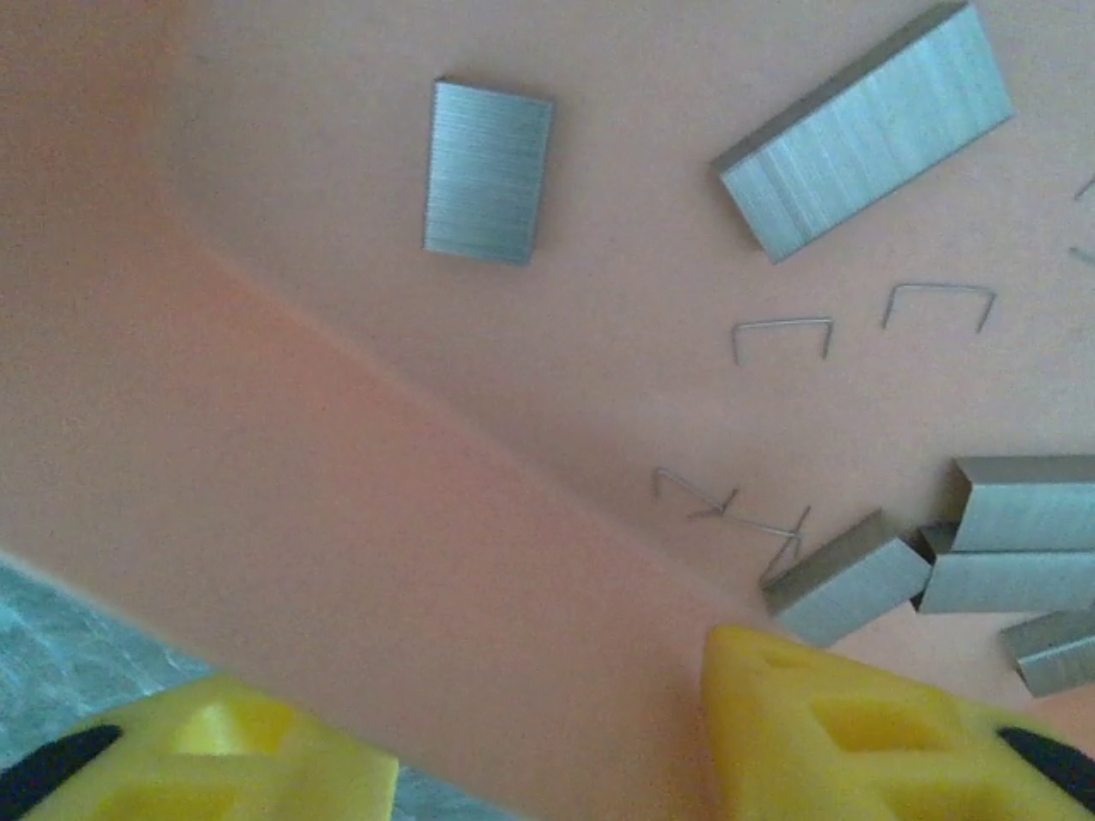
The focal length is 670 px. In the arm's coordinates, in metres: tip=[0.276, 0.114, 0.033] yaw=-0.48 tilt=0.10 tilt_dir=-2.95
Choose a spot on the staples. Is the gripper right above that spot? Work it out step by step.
Staples: at (864, 129)
Going straight down, the gripper lands at: (565, 562)
Offset right in the picture: about 0.031 m
Offset up in the picture: about 0.068 m
Picture right, in the arm's axes = (cos(yaw), sin(yaw)) = (cos(-0.48), sin(-0.48)) = (0.887, -0.462)
Picture up, in the arm's axes = (-sin(yaw), cos(yaw)) = (0.462, 0.887)
Move = offset right * picture right + offset up * picture up = 0.031 * (0.887, -0.462) + 0.068 * (0.462, 0.887) = (0.059, 0.046) m
Target = tip + move = (0.276, 0.114) + (0.059, 0.046) = (0.335, 0.160) m
Distance to move = sqrt(0.059^2 + 0.046^2) = 0.075 m
Lined up (within 0.02 m)? 0.075 >= 0.02, so no
